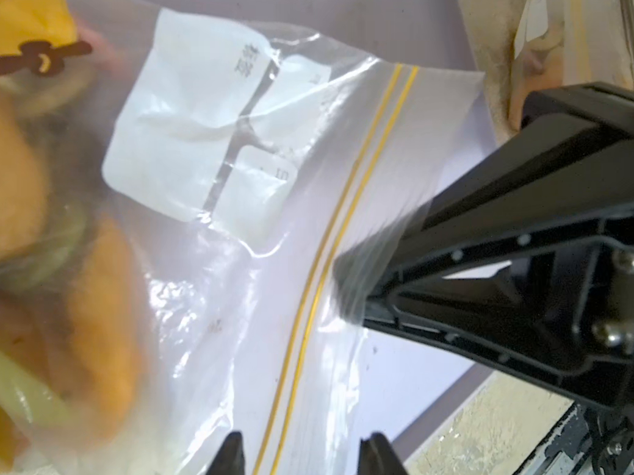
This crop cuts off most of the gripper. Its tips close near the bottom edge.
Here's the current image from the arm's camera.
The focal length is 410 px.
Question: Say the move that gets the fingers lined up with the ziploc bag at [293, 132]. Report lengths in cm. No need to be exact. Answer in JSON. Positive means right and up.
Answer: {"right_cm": 0, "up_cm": 6}

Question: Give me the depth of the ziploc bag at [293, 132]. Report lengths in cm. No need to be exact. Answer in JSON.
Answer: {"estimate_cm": 10}

